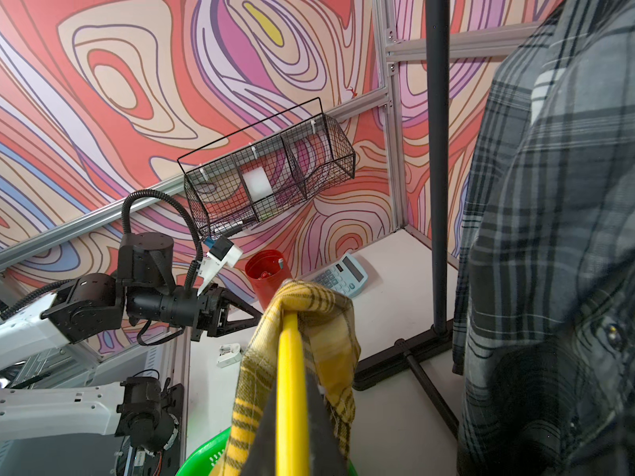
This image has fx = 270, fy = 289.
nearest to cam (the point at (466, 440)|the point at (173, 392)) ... the point at (466, 440)
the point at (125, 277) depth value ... 0.359m
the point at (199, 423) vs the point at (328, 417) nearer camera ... the point at (328, 417)
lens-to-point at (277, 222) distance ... 0.767m
